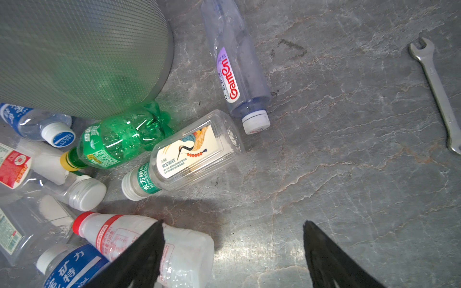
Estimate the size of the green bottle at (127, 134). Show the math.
Real span ≈ 16.3 cm
Endpoints: (61, 164), (169, 116)
Span in the image = √((169 - 61)² + (164 - 116)²) = 118 px
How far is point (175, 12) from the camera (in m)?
0.277
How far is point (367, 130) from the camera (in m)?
0.204
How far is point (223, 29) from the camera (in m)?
0.200
